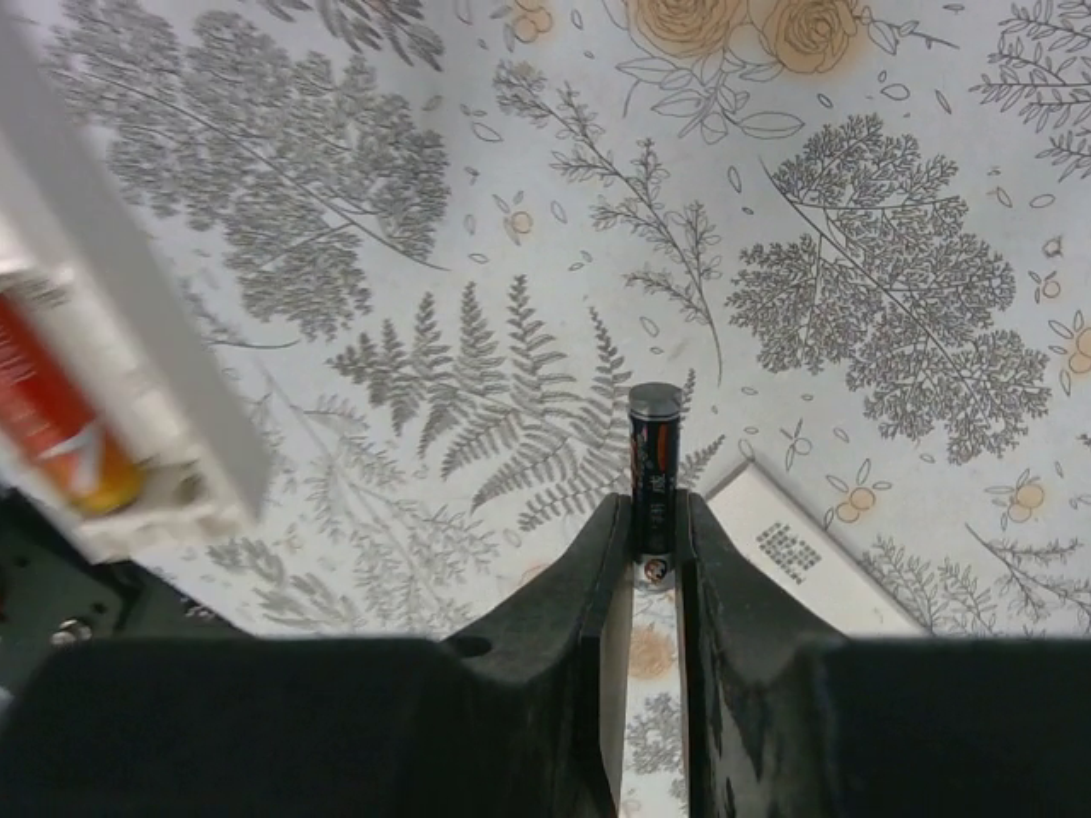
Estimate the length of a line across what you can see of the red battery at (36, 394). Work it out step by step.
True size ~ 1.3 cm
Opposite edges: (0, 427), (64, 370)
Size in the image = sqrt((64 - 0)**2 + (427 - 370)**2) = 86 px
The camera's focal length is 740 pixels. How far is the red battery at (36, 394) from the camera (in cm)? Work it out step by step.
Depth = focal length * true size / size in the image = 740 * 1.3 / 86 = 11.2 cm
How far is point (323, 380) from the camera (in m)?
0.297
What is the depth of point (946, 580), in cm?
29.1
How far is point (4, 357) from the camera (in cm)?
10.4
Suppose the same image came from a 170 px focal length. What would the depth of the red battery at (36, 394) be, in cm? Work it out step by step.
Depth = focal length * true size / size in the image = 170 * 1.3 / 86 = 2.6 cm
